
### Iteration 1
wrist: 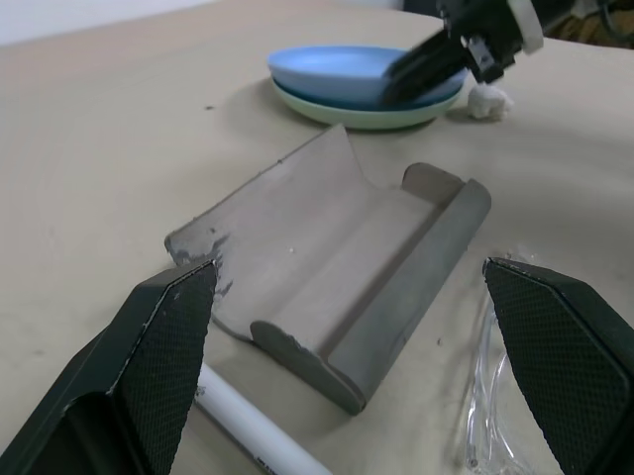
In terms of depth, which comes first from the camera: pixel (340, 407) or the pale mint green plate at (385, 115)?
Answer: It's pixel (340, 407).

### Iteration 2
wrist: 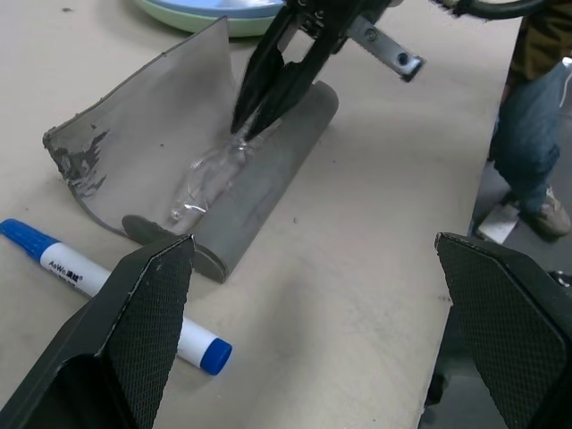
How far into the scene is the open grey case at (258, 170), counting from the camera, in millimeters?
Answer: It's roughly 183 millimeters from the lens.
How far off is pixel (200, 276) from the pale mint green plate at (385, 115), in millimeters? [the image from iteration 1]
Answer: roughly 271 millimeters

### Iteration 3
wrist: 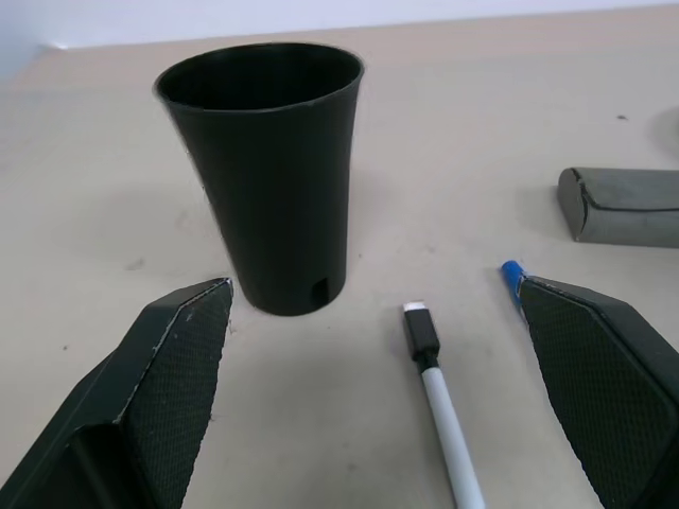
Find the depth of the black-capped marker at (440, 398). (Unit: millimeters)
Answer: I'd say 169 millimeters.
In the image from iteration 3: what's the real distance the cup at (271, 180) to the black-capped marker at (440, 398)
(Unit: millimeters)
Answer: Around 109 millimeters.
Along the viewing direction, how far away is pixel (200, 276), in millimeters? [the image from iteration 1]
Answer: Depth: 91 millimeters.
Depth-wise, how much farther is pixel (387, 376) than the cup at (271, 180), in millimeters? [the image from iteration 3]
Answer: Roughly 32 millimeters farther from the camera.
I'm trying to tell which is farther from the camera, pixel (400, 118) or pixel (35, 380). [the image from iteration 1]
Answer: My answer is pixel (400, 118).
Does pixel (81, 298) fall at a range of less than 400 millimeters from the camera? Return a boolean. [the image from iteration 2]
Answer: True
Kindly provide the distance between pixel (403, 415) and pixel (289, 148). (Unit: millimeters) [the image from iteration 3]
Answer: approx 115 millimeters
